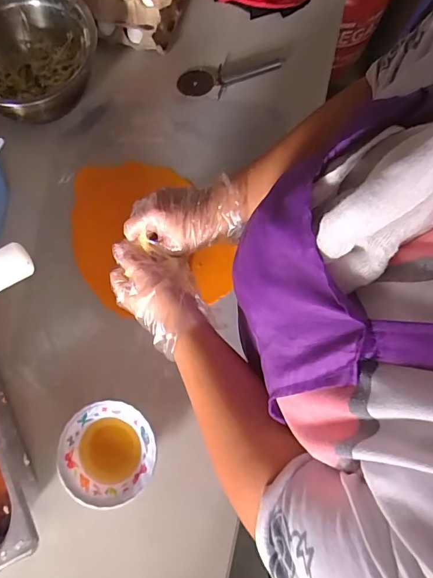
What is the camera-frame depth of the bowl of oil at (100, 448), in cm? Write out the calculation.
Edge pixels: (106, 400), (106, 510)
True span across the line of sight ≈ 14.4 cm
Span in the image = 510 − 400 = 110 px
Focal length ≈ 410 px
Depth = focal length × true span ÷ span in the image = 410 × 14.4 ÷ 110 = 53.7 cm
